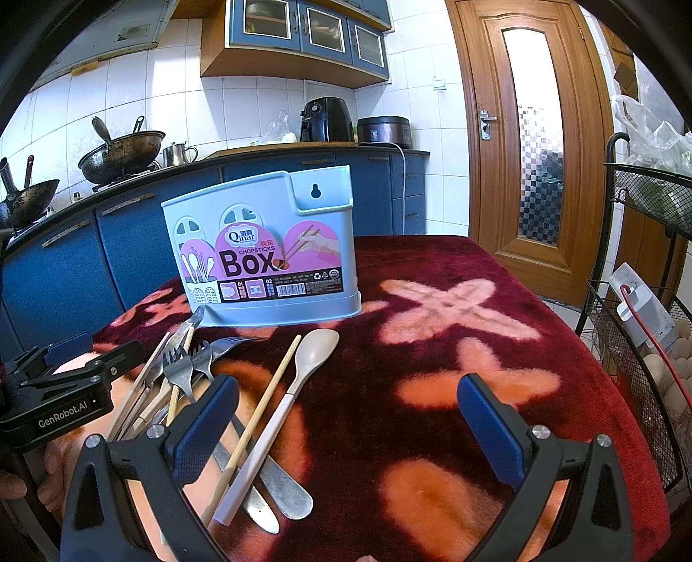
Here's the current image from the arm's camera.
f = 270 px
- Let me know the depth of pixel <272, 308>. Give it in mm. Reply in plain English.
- The range from the camera to pixel <272, 308> is 247 millimetres.
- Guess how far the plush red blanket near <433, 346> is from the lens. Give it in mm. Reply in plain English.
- The plush red blanket near <433, 346> sits 190 millimetres from the camera.
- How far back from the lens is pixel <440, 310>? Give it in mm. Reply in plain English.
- Pixel <440, 310> lies at roughly 243 millimetres from the camera.
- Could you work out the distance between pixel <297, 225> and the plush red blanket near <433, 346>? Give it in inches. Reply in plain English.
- distance from pixel <297, 225> to the plush red blanket near <433, 346> is roughly 5.8 inches
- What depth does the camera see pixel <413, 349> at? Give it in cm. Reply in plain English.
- Measured from the camera, pixel <413, 349> is 19.0 centimetres away.
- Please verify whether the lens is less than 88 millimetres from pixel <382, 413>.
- No.
